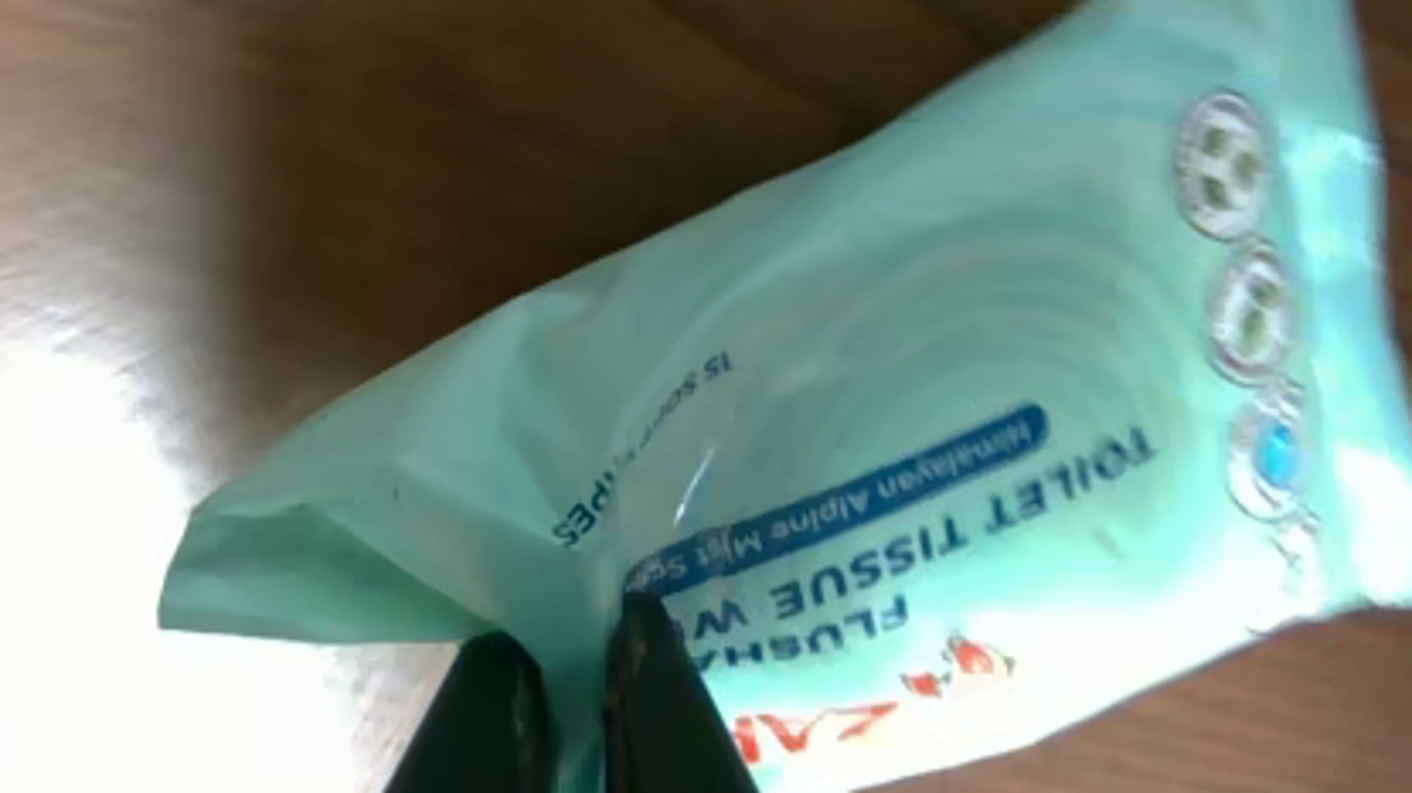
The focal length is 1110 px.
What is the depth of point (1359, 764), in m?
0.15
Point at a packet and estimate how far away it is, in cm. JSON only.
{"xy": [961, 416], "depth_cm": 10.5}
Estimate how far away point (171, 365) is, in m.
0.12
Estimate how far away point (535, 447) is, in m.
0.10
